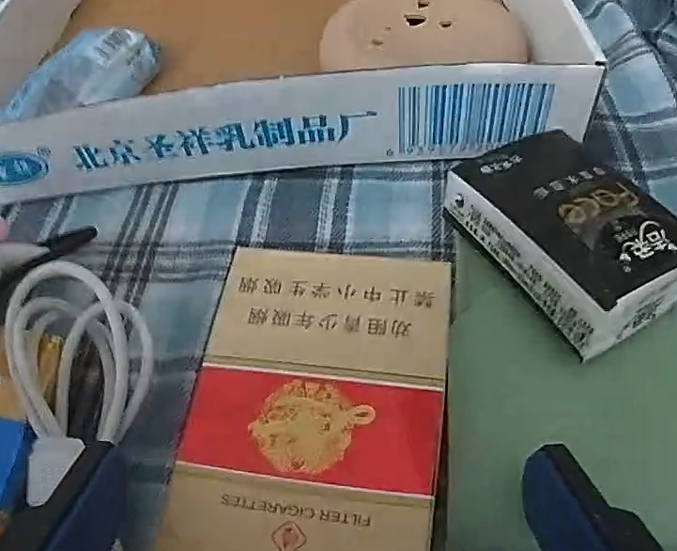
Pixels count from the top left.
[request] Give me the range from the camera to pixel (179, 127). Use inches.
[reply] 6.7 inches.
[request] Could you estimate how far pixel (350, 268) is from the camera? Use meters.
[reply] 0.140 meters.
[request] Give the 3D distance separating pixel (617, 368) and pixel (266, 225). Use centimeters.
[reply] 11.2 centimeters.
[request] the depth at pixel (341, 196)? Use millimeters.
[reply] 183 millimeters.
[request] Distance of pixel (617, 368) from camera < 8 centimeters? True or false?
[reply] False.
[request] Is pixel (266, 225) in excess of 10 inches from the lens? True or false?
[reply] False.
